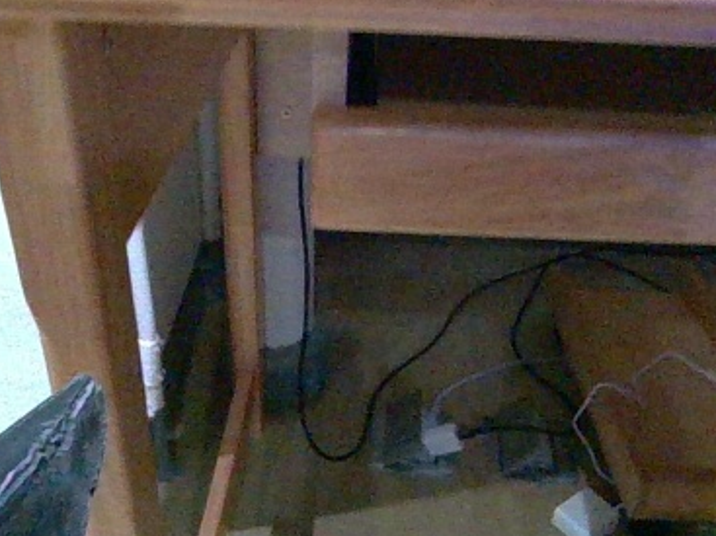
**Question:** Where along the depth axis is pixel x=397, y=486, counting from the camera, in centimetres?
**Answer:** Pixel x=397, y=486 sits about 108.1cm away.

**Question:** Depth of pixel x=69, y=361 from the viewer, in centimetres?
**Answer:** Looks like 39.4cm.

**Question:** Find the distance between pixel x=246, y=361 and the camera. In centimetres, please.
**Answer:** Maybe 104.2cm.

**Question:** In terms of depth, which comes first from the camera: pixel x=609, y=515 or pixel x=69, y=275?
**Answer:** Pixel x=69, y=275 is closer.

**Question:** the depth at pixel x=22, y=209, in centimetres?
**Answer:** Somewhere near 34.2cm.

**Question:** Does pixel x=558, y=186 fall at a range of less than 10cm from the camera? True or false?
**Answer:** False.

